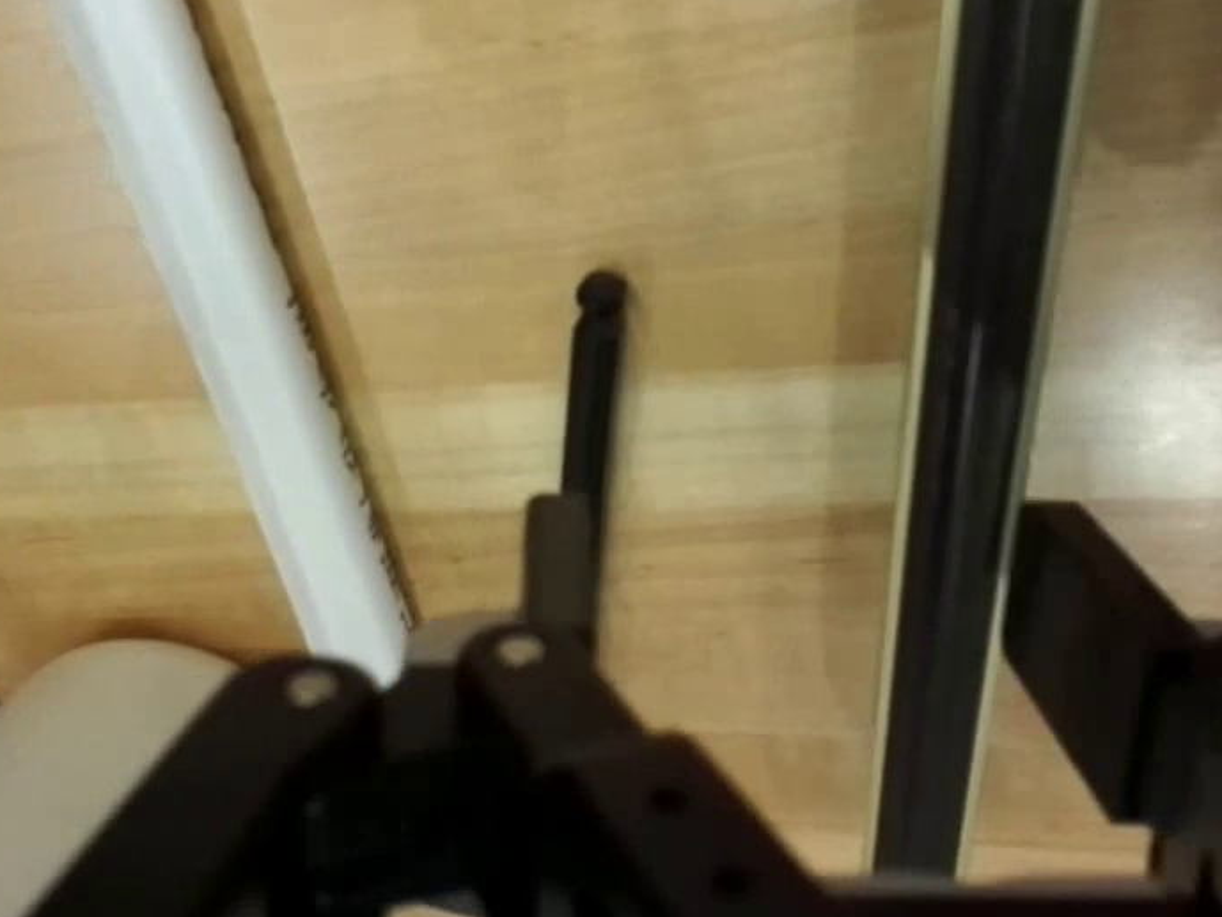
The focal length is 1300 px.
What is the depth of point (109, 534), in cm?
28.3
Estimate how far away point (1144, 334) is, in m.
0.20
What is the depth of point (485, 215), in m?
0.22
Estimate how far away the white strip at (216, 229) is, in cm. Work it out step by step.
Physical span ≈ 2.0 cm
Edge pixels: (152, 253), (263, 212)
Span in pixels = √((263 − 152)² + (253 − 212)²) = 118 px
Distance from the camera = focal length × physical span ÷ span in pixels = 1300 × 2.0 ÷ 118 = 22.0 cm
